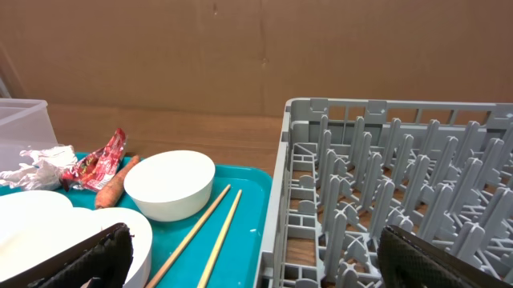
Prompt: How far forward is the bowl at <168, 181>, measured from the fingertips along where the gripper points in centimetres? Answer in JSON.
Response: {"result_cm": 25.5}

Prompt: Determine whether the red wrapper is positioned to the right of the gripper in the frame. Answer in JSON.
Response: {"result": false}

Prompt: Let me know the depth of the red wrapper. [centimetres] Answer in JSON.
Response: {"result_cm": 41.6}

Prompt: Horizontal alignment with the bowl at <168, 181> requires moving which way, left or right? Answer in JSON.
Response: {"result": "left"}

